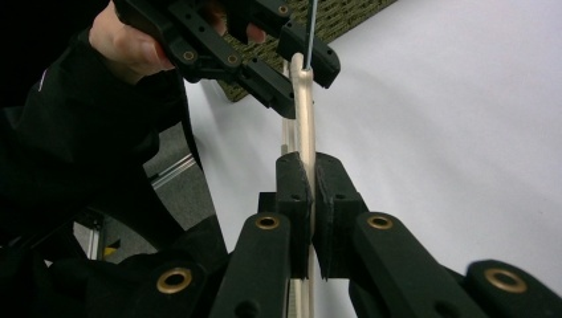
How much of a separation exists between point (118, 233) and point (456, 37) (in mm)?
1668

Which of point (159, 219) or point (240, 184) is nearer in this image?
point (240, 184)

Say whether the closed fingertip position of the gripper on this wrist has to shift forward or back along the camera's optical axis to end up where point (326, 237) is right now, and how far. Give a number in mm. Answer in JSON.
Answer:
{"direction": "back", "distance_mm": 32}

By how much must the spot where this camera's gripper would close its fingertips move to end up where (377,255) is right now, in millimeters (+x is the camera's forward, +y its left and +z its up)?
(-53, -11, -13)

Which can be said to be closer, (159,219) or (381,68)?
(381,68)

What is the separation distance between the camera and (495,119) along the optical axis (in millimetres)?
219

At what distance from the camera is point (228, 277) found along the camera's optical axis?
54mm

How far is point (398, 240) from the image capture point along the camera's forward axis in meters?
0.064

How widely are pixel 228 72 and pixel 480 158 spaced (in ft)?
0.608

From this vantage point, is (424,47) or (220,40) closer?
(220,40)

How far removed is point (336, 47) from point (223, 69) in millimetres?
258

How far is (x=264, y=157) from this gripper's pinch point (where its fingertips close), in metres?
0.187

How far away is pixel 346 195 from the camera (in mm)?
81

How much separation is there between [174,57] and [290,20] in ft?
0.231

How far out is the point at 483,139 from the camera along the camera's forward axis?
0.700ft

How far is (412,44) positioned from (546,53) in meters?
0.113

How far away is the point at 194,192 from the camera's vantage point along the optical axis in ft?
4.907

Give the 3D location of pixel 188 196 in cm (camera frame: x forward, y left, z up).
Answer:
(149.2, 47.4, -19.7)

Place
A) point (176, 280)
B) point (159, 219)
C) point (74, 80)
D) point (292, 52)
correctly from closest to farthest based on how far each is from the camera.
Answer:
1. point (176, 280)
2. point (292, 52)
3. point (74, 80)
4. point (159, 219)

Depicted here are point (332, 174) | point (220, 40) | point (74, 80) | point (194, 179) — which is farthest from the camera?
point (194, 179)

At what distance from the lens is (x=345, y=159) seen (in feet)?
0.832

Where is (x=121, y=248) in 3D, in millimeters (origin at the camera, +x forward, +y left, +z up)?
(1432, 796, -449)

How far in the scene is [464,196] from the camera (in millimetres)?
194

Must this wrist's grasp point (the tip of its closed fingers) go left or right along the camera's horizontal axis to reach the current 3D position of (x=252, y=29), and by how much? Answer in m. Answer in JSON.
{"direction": "left", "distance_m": 0.028}

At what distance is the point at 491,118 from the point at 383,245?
218 mm

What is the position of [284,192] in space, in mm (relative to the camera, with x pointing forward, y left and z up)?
(83, -1, -10)

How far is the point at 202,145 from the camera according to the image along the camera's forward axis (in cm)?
35.5
